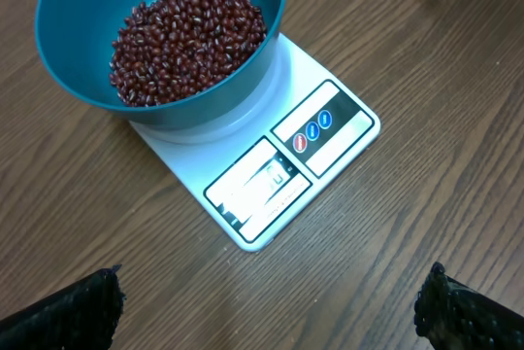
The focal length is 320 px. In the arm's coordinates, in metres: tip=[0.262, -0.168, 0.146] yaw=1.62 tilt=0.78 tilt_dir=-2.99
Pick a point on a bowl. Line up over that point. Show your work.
Bowl: pixel (79, 24)
Spot straight below the gripper: (294, 283)
Error right in the image ≈ -0.154 m
Error up in the image ≈ 0.180 m
Image right, in the arm's axes = (cos(yaw), sin(yaw)) = (cos(1.62), sin(1.62)) = (-0.049, 0.999)
Image up, in the arm's axes = (-sin(yaw), cos(yaw)) = (-0.999, -0.049)
Move = error right · image right + error up · image up = -0.154 · (-0.049, 0.999) + 0.180 · (-0.999, -0.049) = (-0.172, -0.163) m
Target = tip + move = (0.262, -0.168) + (-0.172, -0.163) = (0.090, -0.331) m
Length of the move = √((-0.172)² + (-0.163)²) = 0.237 m
Lined up to begin with (within 0.02 m)? 0.237 ≥ 0.02, so no
